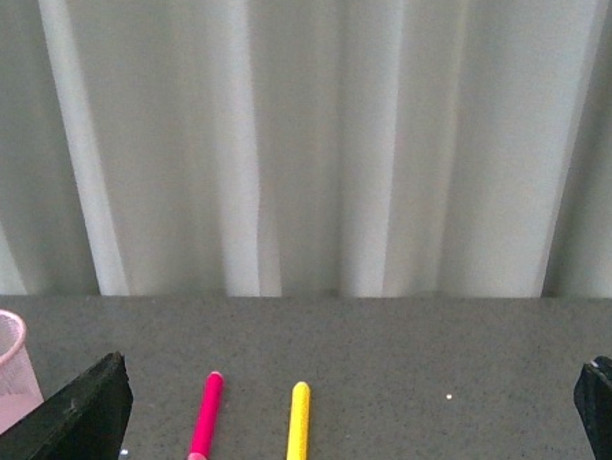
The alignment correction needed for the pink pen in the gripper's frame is 9.0 centimetres left and 29.2 centimetres down.
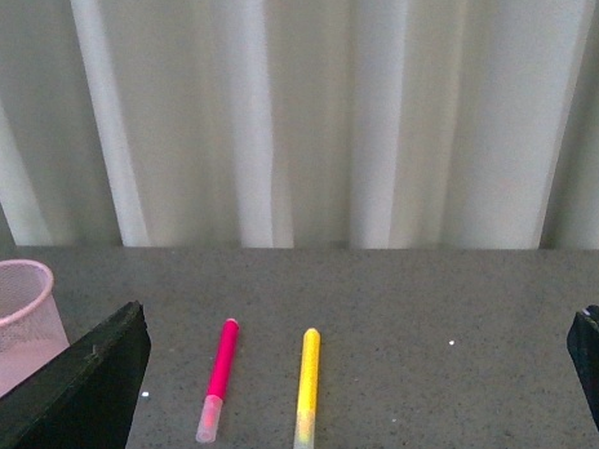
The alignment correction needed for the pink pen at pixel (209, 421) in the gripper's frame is 9.0 centimetres left and 29.4 centimetres down.
